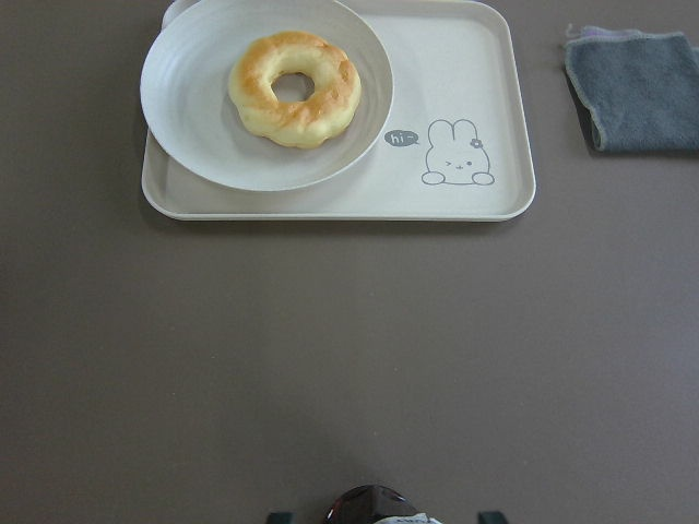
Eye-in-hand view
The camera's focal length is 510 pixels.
<question>nearer the camera? point (445, 465) or point (156, 155)</question>
<answer>Point (445, 465)</answer>
<question>How far from the camera would you say point (322, 354) is? No need to be exact.</question>
<answer>360 millimeters</answer>
<question>Guess how far point (353, 66) is from the lens. No need to be exact.</question>
<answer>411 millimeters</answer>
<question>How far would I have to move to get from point (371, 442) to point (414, 358) in a straight line? No need to be exact.</question>
<answer>65 millimeters</answer>
